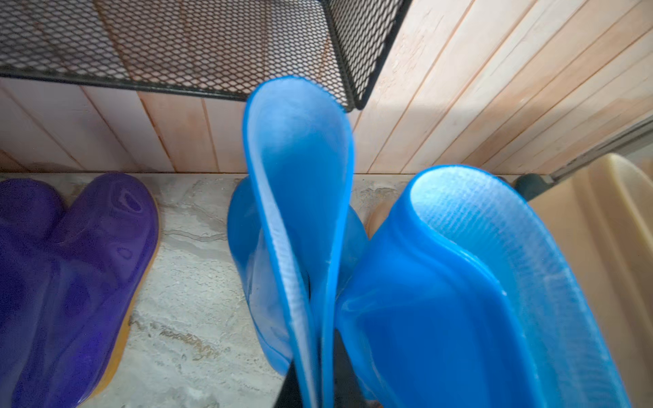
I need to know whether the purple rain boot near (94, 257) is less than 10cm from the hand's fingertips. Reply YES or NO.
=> NO
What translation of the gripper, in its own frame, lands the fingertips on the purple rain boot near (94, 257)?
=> left 22.8cm; down 5.6cm; forward 12.2cm
